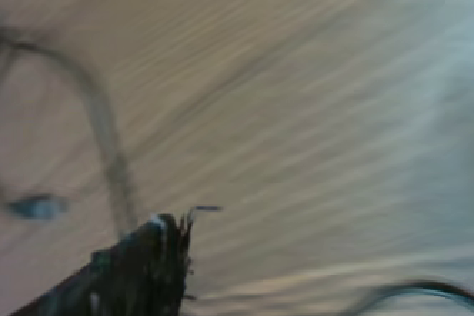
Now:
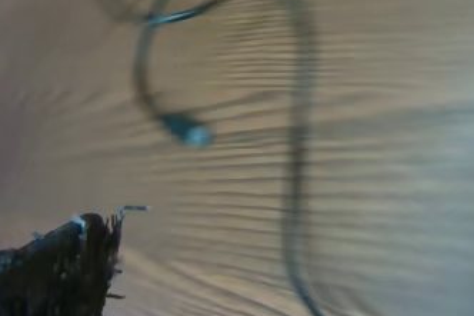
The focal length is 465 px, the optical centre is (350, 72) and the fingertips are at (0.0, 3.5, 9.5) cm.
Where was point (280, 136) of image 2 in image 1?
[104, 175]
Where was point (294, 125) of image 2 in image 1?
[107, 164]
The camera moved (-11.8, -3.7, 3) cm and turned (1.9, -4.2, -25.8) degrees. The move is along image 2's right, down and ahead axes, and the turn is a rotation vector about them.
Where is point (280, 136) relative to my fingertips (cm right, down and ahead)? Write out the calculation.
Same point in image 1: (104, 175)
Lens distortion: small
With the camera's turn undone = (104, 175) rotated by (-1.9, 4.2, 25.8) degrees = (122, 80)
Disparity in x = 122 - 280 = -158 px
Pixels from centre = 122 - 350 = -228 px
Depth = (focal length * move right - pixels from centre * move ahead) / disparity = (465 * (-11.8) - (-228) * 3) / (-158) = (-5487 - (-684)) / (-158) = -4803 / (-158) = 30.4 cm
Right of the camera = (x - centre x) * depth / focal length = (280 - 350) * 30.4 / 465 = -4.6 cm
Down from the camera = (y - centre y) * depth / focal length = (136 - 72) * 30.4 / 465 = 4.2 cm
Offset = (right, down, depth) - fingertips = (-4.6, 4.2, 30.4) - (0.0, 3.5, 9.5) = (-4.6, 0.7, 20.9) cm
Would the fingertips close on that exact spot? no
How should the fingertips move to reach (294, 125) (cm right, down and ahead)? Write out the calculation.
Same point in image 1: (107, 164)
Lens distortion: small
With the camera's turn undone = (107, 164) rotated by (-1.9, 4.2, 25.8) degrees = (129, 72)
Disparity in x = 129 - 294 = -165 px
Pixels from centre = 129 - 350 = -221 px
Depth = (focal length * move right - pixels from centre * move ahead) / disparity = (465 * (-11.8) - (-221) * 3) / (-165) = (-5487 - (-663)) / (-165) = -4824 / (-165) = 29.2 cm
Right of the camera = (x - centre x) * depth / focal length = (294 - 350) * 29.2 / 465 = -3.5 cm
Down from the camera = (y - centre y) * depth / focal length = (125 - 72) * 29.2 / 465 = 3.3 cm
Offset = (right, down, depth) - fingertips = (-3.5, 3.3, 29.2) - (0.0, 3.5, 9.5) = (-3.5, -0.2, 19.7) cm
Would the fingertips close on that exact spot? no
